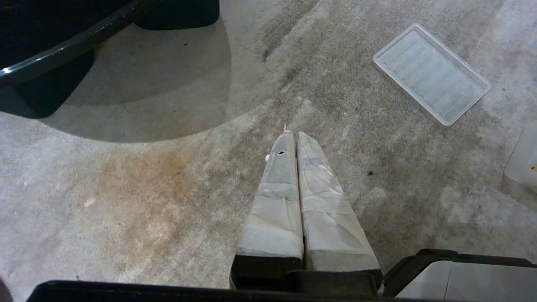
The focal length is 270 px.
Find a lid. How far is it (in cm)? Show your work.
Position in the image: (432, 73)
Edge pixels: (394, 38), (470, 107)
Span in pixels = √((470 − 394)² + (107 − 38)²) = 103 px
Real span ≈ 27.2 cm
Depth = focal length × real span ÷ span in pixels = 270 × 27.2 ÷ 103 = 71.3 cm
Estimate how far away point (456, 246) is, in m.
0.61
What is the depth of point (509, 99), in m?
0.71
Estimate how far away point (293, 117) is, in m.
0.70
